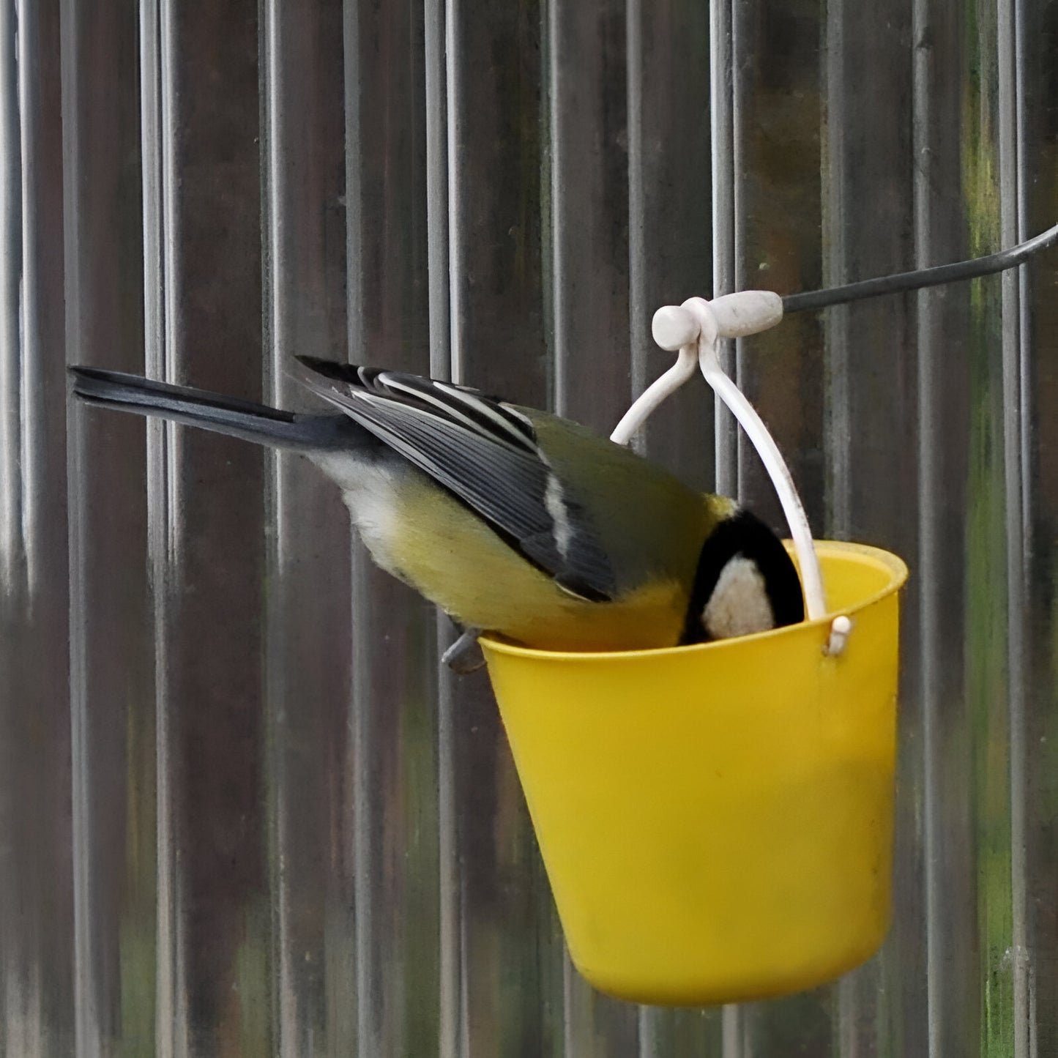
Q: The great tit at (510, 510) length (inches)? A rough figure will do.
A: 5 in.
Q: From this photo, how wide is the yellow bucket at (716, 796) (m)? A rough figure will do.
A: 0.08 m.
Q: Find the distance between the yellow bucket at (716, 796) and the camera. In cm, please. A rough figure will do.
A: 32 cm.
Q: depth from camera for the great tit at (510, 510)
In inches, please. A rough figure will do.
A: 15 in.
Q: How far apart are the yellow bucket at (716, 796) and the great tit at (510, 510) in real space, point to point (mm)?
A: 74 mm.
